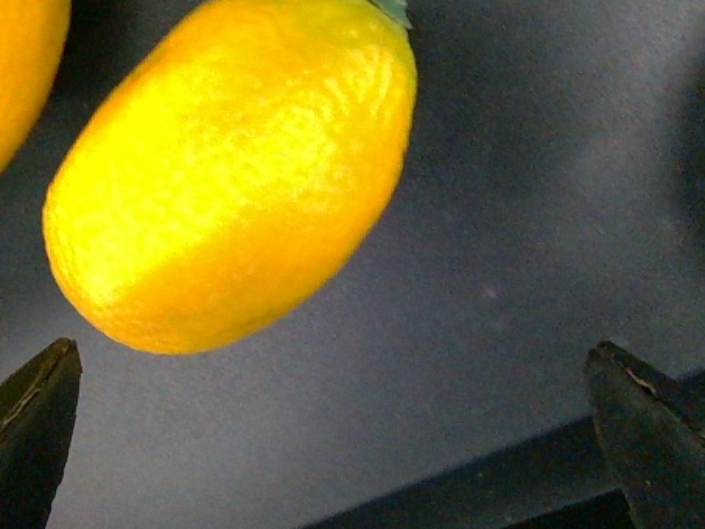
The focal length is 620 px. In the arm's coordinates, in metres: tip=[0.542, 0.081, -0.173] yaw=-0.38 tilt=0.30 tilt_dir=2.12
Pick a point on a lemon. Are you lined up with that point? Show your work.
Lemon: at (231, 175)
Spot straight below the gripper: (361, 249)
Offset right in the picture ≈ -0.015 m
Offset up in the picture ≈ 0.032 m
Picture right, in the arm's axes = (cos(yaw), sin(yaw)) = (cos(-0.38), sin(-0.38)) = (0.929, -0.371)
Picture up, in the arm's axes = (-sin(yaw), cos(yaw)) = (0.371, 0.929)
Move = offset right × picture right + offset up × picture up = -0.015 × (0.929, -0.371) + 0.032 × (0.371, 0.929) = (-0.002, 0.035) m
Goal = tip + move = (0.542, 0.081) + (-0.002, 0.035) = (0.540, 0.116) m
Length of the move = √((-0.002)² + 0.035²) = 0.035 m
Lined up (within 0.02 m)? 0.035 ≥ 0.02, so no
